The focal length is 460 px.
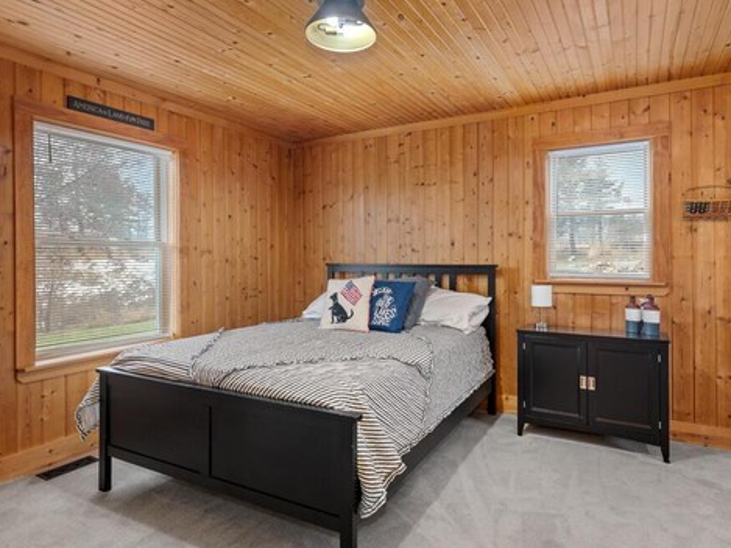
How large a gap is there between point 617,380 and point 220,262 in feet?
10.8

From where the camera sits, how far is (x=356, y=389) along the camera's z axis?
1993mm

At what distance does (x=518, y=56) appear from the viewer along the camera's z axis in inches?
110

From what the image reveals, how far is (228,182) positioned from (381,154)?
1.42 metres

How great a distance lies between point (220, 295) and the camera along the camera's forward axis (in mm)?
4193

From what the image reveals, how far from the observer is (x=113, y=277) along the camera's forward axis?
3488 millimetres

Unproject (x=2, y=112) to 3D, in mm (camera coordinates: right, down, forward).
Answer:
(-2110, -948, 2859)

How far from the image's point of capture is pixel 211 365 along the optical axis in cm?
238

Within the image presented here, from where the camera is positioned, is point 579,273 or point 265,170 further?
point 265,170

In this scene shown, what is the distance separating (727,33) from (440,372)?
252 centimetres

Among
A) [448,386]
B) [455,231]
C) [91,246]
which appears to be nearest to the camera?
[448,386]

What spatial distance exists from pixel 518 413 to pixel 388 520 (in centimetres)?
145

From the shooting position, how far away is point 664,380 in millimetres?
2834

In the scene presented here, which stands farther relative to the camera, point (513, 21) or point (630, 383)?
point (630, 383)

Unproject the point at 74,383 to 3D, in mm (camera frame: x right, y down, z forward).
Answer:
(-1917, 723, 3266)

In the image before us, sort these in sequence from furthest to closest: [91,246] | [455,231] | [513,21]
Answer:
1. [455,231]
2. [91,246]
3. [513,21]

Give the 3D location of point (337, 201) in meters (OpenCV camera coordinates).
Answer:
(-0.27, -0.73, 4.67)

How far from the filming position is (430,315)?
11.9 feet

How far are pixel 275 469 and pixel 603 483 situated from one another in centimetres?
184

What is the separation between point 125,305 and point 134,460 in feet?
4.42

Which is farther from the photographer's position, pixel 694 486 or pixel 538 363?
pixel 538 363

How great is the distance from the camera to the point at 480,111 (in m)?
3.82

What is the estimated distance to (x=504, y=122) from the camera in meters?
3.78
